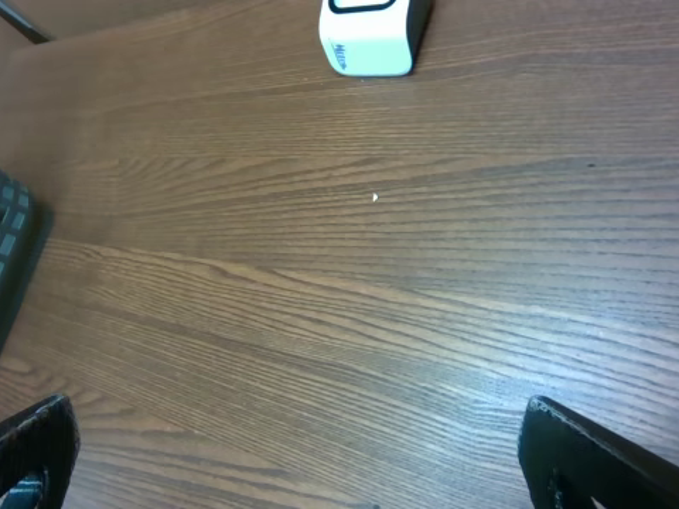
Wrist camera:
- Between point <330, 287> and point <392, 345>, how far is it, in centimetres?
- My estimate is 7.6 centimetres.
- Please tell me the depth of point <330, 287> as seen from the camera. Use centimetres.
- Roughly 40.9 centimetres.
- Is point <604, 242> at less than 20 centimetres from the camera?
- nope
